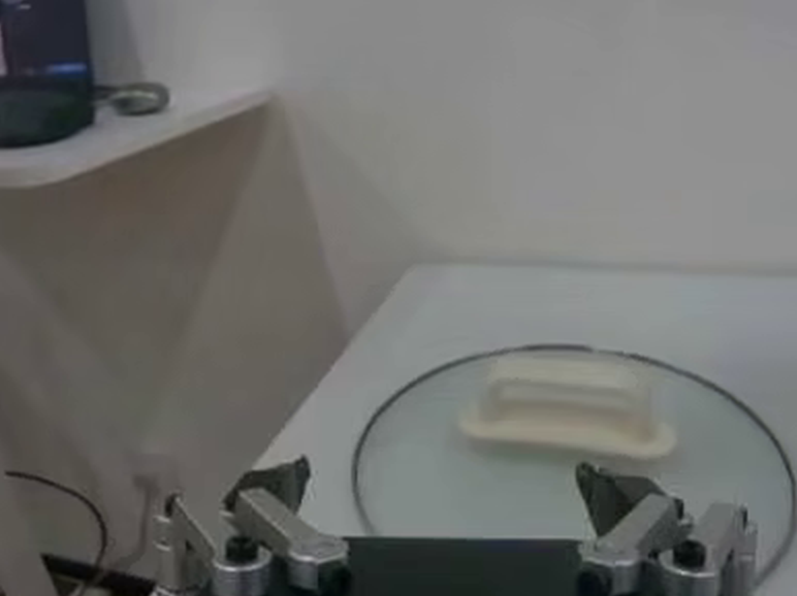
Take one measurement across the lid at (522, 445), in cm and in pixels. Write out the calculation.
Actual size ≈ 28.3 cm
Endpoints: (367, 429), (792, 473)
Size in the image = √((792 - 367)² + (473 - 429)²) = 427 px
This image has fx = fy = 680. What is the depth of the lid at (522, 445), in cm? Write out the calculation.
Depth = focal length × actual size / size in the image = 680 × 28.3 / 427 = 45.1 cm
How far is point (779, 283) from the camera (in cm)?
65.3
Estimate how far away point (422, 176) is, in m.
0.75
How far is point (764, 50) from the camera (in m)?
0.60
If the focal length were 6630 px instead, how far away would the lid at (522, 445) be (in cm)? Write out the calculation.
Depth = focal length × actual size / size in the image = 6630 × 28.3 / 427 = 439.4 cm
